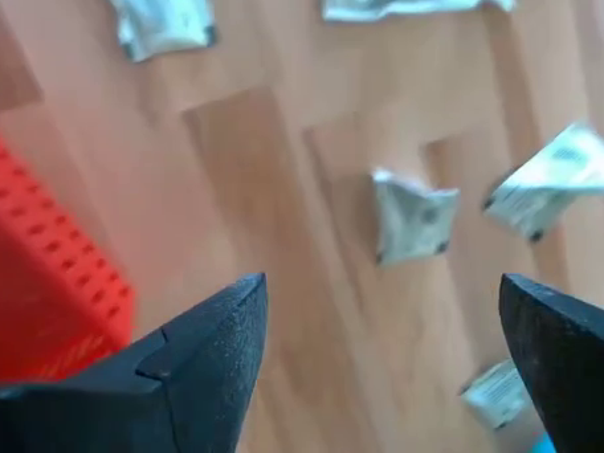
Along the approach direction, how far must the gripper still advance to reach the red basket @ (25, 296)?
Still 47 mm.
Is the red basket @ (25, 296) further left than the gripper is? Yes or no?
yes
